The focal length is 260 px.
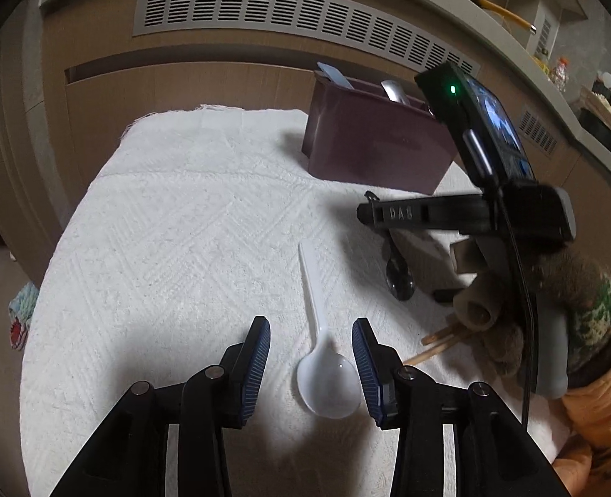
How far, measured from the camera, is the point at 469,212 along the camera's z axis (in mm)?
104

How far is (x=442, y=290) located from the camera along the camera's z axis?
190mm

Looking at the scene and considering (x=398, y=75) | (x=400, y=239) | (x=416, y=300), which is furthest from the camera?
(x=398, y=75)

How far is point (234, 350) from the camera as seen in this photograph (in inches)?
3.55

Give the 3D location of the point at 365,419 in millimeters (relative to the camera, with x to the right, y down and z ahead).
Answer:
(32, 93, 114)

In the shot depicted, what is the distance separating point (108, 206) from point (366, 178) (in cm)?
26.1

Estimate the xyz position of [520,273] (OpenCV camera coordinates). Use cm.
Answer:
(10.6, 1.2, 9.4)

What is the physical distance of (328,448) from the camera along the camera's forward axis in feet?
0.330

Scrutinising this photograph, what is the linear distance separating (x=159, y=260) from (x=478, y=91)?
227 mm

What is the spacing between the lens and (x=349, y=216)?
23.0cm

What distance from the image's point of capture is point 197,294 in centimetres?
14.5

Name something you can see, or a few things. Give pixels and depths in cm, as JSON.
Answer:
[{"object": "white quilted cloth", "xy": [175, 232], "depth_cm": 17.3}, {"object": "white plastic spoon", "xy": [323, 349], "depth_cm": 13.9}]

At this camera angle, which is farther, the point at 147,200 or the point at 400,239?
the point at 400,239

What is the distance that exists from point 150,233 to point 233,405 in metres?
0.152

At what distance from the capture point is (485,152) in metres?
0.096

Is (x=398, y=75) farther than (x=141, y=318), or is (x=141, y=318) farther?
(x=398, y=75)

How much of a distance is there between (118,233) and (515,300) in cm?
27.6

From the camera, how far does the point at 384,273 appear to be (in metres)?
0.192
